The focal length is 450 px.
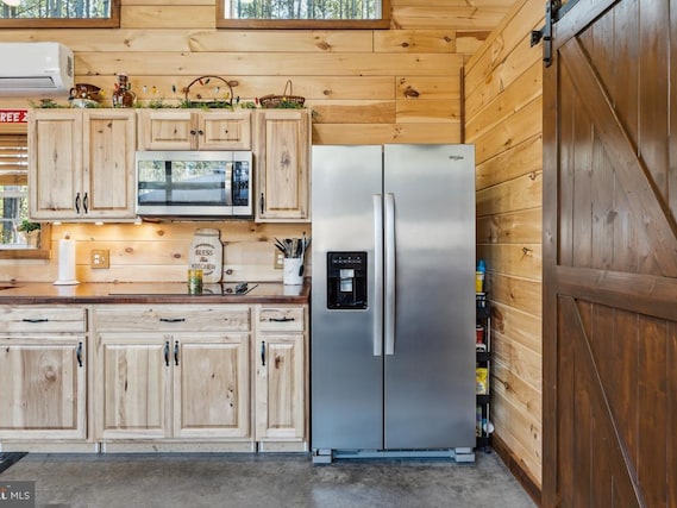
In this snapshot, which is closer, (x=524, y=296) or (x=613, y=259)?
(x=613, y=259)

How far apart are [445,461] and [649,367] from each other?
1.41 m

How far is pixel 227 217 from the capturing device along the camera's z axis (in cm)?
281

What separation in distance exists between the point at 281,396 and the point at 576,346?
1.48 metres

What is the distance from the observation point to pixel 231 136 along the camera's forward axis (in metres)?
2.83

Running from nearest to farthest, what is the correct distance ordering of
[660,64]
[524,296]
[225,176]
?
[660,64]
[524,296]
[225,176]

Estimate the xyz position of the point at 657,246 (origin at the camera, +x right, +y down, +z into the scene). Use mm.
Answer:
(929, -21, 1334)

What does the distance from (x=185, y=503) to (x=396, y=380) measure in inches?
46.5

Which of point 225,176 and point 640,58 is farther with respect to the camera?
point 225,176

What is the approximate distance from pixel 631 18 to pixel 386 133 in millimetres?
1871

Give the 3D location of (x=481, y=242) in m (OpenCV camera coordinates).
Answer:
(0.89, -0.07, 2.84)

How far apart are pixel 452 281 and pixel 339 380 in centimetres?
80

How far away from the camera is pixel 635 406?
1.44 metres

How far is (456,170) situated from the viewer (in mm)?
2420

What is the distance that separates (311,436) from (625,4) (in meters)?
2.32

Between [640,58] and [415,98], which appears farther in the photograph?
[415,98]

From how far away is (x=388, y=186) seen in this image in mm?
2417

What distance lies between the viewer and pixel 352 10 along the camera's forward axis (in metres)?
3.24

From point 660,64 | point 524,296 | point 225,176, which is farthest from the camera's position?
point 225,176

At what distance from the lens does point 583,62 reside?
5.61 feet

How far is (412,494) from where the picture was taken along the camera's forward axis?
7.18ft

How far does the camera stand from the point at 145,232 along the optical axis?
10.3ft

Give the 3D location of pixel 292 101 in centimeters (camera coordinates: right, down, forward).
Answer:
(-30, -97, 289)
